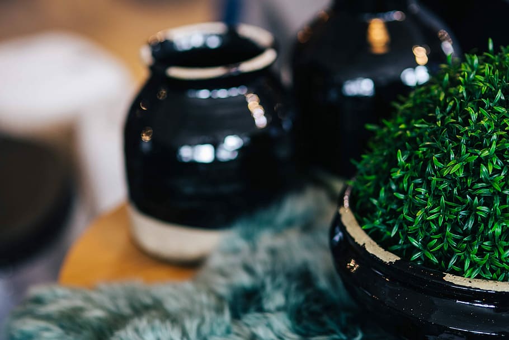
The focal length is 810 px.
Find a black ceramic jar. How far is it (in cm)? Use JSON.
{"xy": [203, 136], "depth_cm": 63.4}
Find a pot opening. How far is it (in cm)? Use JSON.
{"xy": [210, 50], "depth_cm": 71.2}
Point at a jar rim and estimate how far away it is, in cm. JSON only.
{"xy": [218, 70], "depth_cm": 63.7}
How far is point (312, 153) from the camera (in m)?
0.727
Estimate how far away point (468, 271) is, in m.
0.485
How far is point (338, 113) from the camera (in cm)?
68.4
